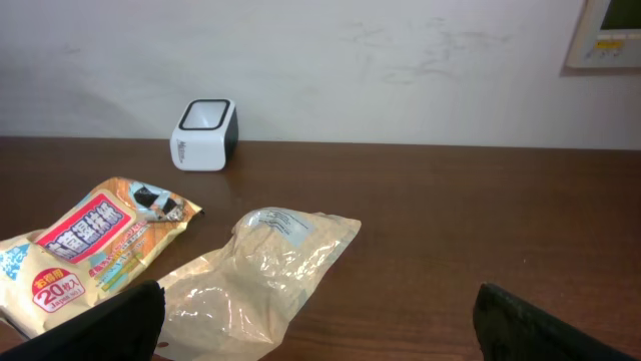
Prompt: Which is closer to the manipulator's fingertips, the yellow snack bag located at 72,262 or the white packet located at 236,294? Reply in plain English.
Response: The white packet.

